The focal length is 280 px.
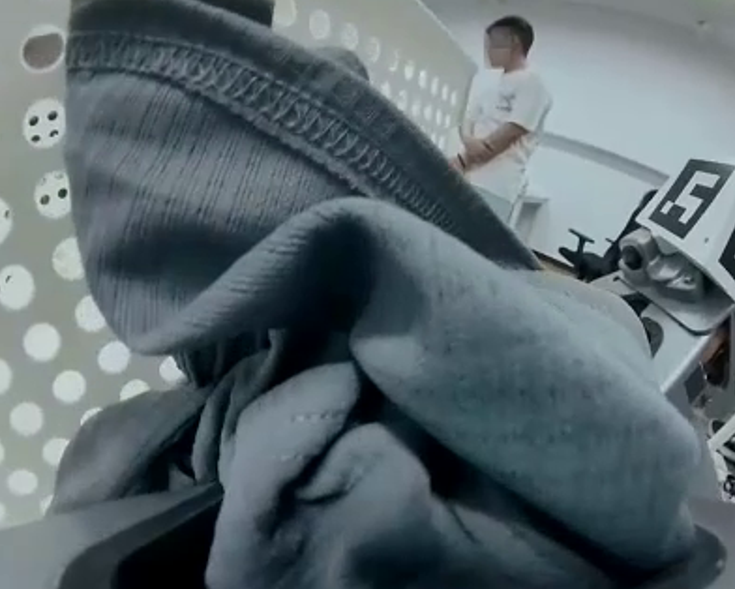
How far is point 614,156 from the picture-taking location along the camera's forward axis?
2.258 m

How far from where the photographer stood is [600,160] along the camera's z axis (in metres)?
2.377

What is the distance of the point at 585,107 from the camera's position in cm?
232.7

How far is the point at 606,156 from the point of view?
7.609ft

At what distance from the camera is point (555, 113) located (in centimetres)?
258.0

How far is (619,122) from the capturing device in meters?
2.111
